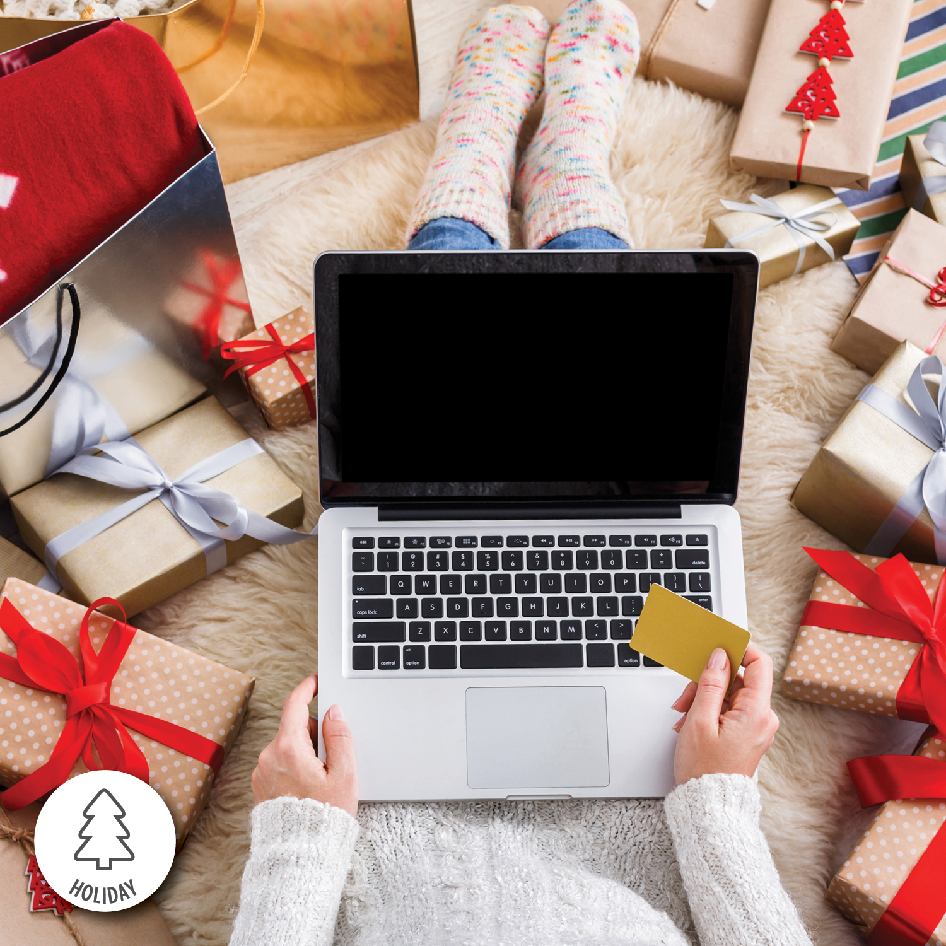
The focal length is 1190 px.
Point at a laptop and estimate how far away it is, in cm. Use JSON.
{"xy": [522, 508], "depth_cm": 90.8}
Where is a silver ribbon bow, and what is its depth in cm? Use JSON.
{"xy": [174, 497], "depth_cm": 96.3}
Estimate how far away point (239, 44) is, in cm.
100.5
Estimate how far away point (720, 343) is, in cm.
86.9
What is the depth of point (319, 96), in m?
1.101
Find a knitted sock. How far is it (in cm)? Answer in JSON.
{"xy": [484, 121], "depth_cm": 113.2}
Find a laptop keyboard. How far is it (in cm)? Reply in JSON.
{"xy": [513, 598], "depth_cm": 90.1}
